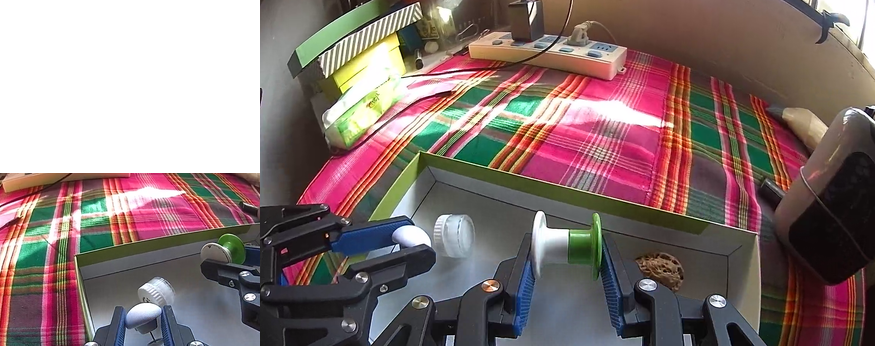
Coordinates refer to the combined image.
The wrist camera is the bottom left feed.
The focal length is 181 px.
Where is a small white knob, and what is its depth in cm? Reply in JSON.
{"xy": [142, 315], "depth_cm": 10.7}
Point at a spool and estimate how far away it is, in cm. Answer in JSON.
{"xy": [223, 251], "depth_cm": 13.7}
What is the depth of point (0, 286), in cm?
14.3
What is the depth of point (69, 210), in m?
0.224
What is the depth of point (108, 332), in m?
0.092
